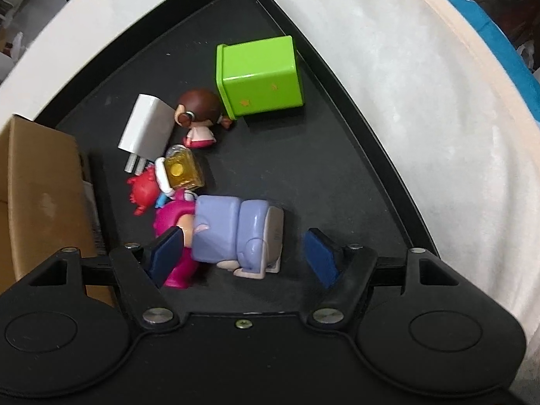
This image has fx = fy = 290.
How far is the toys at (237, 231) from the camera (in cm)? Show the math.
Real size ≈ 4.0 cm
Endpoints: (233, 274), (241, 200)
Size in the image = √((241 - 233)² + (274 - 200)²) = 74 px
Distance from the camera = focal length × real size / size in the image = 290 × 4.0 / 74 = 15.7 cm
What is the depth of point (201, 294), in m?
0.190
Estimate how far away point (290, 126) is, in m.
0.199
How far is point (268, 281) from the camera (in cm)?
17.7
